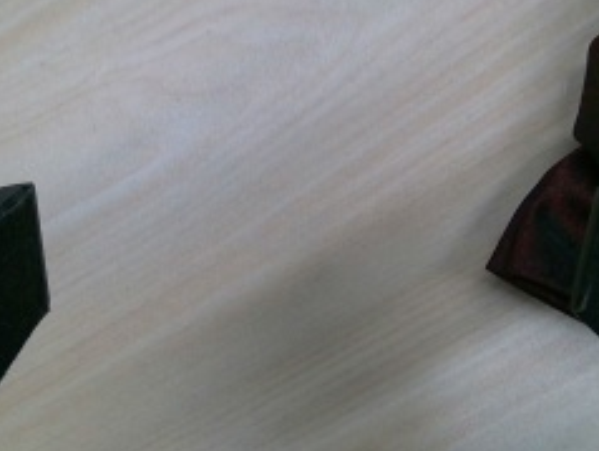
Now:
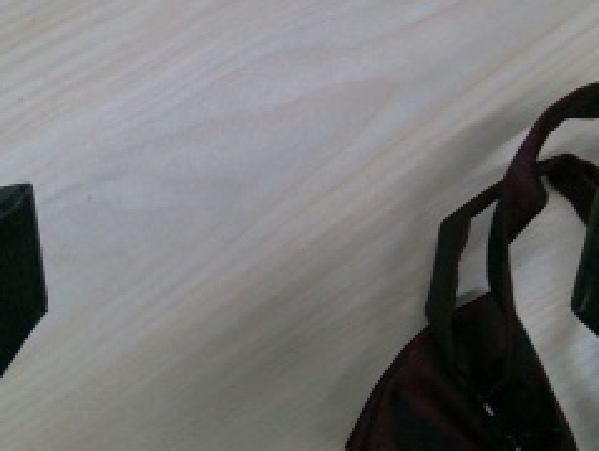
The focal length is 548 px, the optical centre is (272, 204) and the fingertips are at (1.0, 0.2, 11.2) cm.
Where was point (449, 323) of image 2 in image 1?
out of view
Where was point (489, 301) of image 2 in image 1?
out of view
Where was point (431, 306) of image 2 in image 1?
[581, 129]
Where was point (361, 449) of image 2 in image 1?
[504, 266]
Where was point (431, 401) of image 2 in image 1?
[580, 222]
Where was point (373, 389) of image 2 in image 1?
[516, 211]
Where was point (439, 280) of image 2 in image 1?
[590, 105]
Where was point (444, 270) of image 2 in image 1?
[595, 95]
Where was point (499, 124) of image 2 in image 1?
out of view
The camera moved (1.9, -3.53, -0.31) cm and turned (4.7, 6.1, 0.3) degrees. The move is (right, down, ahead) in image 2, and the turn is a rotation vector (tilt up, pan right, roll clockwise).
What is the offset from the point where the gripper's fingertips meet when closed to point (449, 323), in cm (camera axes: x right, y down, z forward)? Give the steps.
In image 1: out of view, so can't triangulate
Depth by eye ≈ 14.0 cm
Right of the camera = (x - centre x) * depth / focal length = (449 - 272) * 14.0 / 548 = 4.5 cm
Down from the camera = (y - centre y) * depth / focal length = (323 - 204) * 14.0 / 548 = 3.0 cm
Offset = (right, down, depth) - fingertips = (4.5, 3.0, 14.0) - (1.0, 0.2, 11.2) = (3.5, 2.8, 2.8) cm
Would closing now pinch that exact spot? no
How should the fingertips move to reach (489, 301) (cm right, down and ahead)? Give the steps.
In image 1: out of view, so can't triangulate
Depth by eye ≈ 14.5 cm
Right of the camera = (x - centre x) * depth / focal length = (489 - 272) * 14.5 / 548 = 5.7 cm
Down from the camera = (y - centre y) * depth / focal length = (301 - 204) * 14.5 / 548 = 2.6 cm
Offset = (right, down, depth) - fingertips = (5.7, 2.6, 14.5) - (1.0, 0.2, 11.2) = (4.7, 2.4, 3.3) cm
Would closing now pinch that exact spot? no
